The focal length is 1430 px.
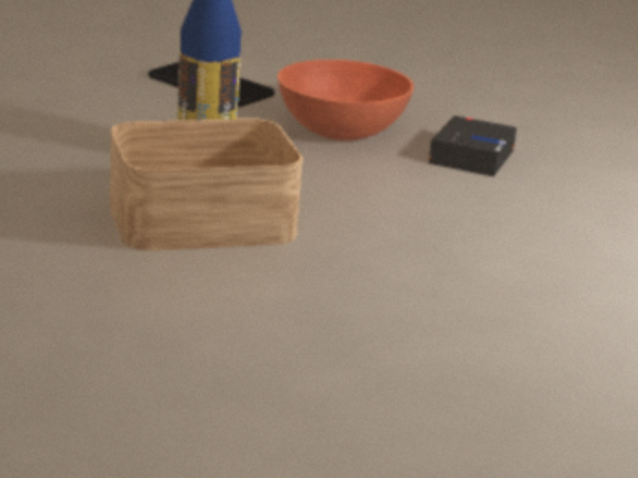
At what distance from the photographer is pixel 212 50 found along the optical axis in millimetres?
1373

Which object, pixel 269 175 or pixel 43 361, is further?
pixel 269 175

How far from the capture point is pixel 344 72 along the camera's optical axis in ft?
5.271

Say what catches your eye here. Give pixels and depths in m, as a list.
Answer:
- bottle (210,39): 1.369 m
- box (473,146): 1.468 m
- bin (203,193): 1.237 m
- bowl (344,87): 1.607 m

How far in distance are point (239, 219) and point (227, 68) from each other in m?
0.199

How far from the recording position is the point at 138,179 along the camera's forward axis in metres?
1.218

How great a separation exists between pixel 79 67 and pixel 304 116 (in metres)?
0.340

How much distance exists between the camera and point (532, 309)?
1201 mm

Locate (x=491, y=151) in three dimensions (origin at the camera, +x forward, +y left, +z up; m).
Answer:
(1.460, -0.175, 0.089)

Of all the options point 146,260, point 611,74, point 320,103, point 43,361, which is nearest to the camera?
point 43,361

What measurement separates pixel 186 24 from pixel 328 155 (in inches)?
8.47

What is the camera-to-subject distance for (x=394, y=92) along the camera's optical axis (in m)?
1.579

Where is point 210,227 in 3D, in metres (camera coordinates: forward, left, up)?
(1.252, 0.095, 0.010)

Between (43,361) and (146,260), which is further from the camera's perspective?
(146,260)

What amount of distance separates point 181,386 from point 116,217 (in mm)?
285

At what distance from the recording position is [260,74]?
67.78 inches

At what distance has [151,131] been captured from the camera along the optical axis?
1327 mm

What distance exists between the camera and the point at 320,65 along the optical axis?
1599 mm
